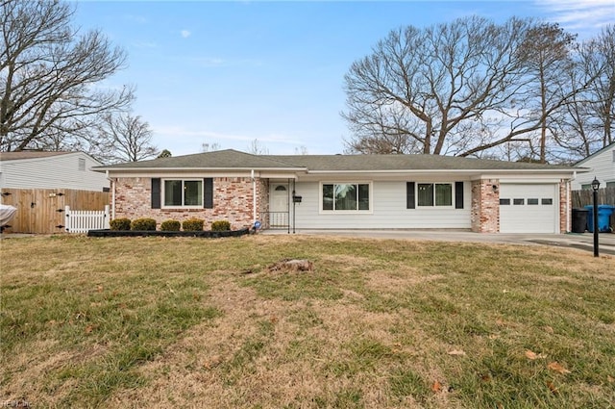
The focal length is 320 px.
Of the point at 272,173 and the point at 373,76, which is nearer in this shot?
the point at 272,173

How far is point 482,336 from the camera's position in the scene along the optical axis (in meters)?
2.89

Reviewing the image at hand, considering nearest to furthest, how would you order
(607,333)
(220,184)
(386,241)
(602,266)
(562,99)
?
1. (607,333)
2. (602,266)
3. (386,241)
4. (220,184)
5. (562,99)

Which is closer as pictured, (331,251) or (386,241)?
(331,251)

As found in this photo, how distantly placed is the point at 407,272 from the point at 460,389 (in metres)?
3.30

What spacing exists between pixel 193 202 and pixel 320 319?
9.86 meters

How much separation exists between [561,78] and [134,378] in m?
28.1

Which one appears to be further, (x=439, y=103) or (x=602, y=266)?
(x=439, y=103)

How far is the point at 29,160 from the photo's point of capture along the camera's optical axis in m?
16.0

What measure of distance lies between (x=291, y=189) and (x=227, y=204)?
9.48 ft

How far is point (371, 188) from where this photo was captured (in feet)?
43.6

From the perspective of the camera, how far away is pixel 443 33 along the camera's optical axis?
75.9 feet

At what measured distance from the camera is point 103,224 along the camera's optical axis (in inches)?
476

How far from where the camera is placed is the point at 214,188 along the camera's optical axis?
11852mm

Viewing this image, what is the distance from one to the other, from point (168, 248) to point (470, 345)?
7025 millimetres

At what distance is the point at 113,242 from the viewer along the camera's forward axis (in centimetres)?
905

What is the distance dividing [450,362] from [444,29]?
26.4m

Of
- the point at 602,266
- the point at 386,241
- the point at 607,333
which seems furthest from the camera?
the point at 386,241

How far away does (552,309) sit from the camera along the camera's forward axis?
3.56 m

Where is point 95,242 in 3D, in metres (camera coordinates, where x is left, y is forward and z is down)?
(6.00, 9.02, 1.06)

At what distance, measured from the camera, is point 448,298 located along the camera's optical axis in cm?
393

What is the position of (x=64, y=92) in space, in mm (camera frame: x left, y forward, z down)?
(17353, 22781, -7972)

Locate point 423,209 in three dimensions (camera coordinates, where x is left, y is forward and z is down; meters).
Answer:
(-4.82, 13.27, 0.20)
